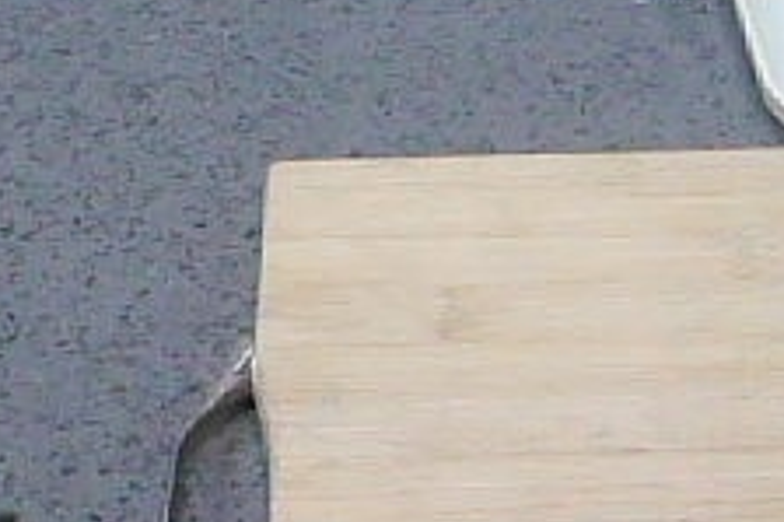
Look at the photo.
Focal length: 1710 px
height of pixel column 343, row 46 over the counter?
Approximately 0.0 cm.
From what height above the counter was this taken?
Approximately 30.6 cm.
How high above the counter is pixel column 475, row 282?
Approximately 1.5 cm.
